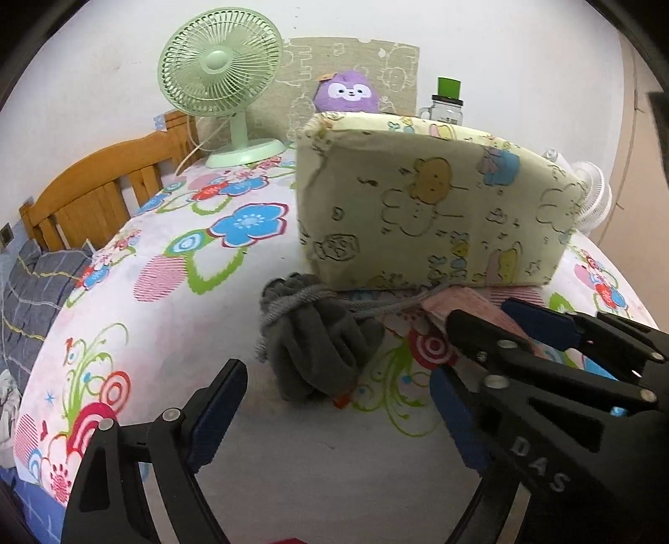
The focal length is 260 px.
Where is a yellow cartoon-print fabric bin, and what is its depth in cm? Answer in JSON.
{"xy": [402, 201], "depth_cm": 11.9}
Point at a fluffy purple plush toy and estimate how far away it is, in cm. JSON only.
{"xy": [349, 91], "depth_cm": 42.7}
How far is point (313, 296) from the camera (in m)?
0.117
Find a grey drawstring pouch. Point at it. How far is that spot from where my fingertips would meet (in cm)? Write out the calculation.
Where the fingertips would meet: at (336, 359), depth: about 13.1 cm
Grey drawstring pouch: at (317, 348), depth: about 10.5 cm
Forward = object depth - fingertip depth = 10.5 - 13.1 = -2.6 cm
Right of the fingertips: about -0.8 cm
Down from the fingertips: about -1.2 cm
Total distance = sqrt(forward^2 + right^2 + down^2) = sqrt((-2.6)^2 + (-0.8)^2 + (-1.2)^2) = 3.0 cm
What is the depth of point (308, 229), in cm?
13.2
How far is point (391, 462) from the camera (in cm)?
9.5
